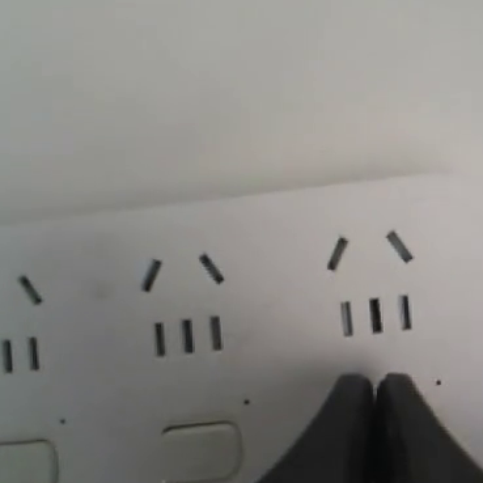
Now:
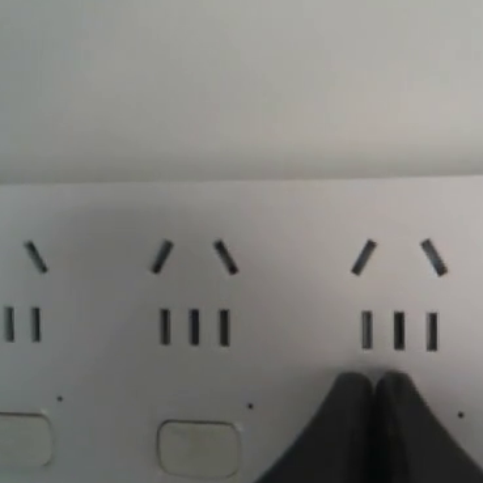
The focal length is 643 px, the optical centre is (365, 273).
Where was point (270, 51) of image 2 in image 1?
out of view
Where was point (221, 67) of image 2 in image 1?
out of view
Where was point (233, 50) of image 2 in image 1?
out of view
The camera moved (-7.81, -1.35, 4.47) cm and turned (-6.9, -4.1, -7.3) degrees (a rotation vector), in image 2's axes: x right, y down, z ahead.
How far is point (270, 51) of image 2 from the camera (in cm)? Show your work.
In image 1: out of view, so can't triangulate
Estimated depth: about 13.2 cm
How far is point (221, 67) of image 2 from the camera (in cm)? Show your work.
In image 1: out of view, so can't triangulate
Estimated depth: about 13.3 cm
